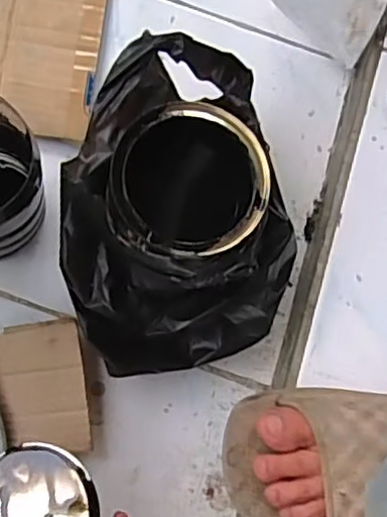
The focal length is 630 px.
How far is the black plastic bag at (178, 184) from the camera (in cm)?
45.7
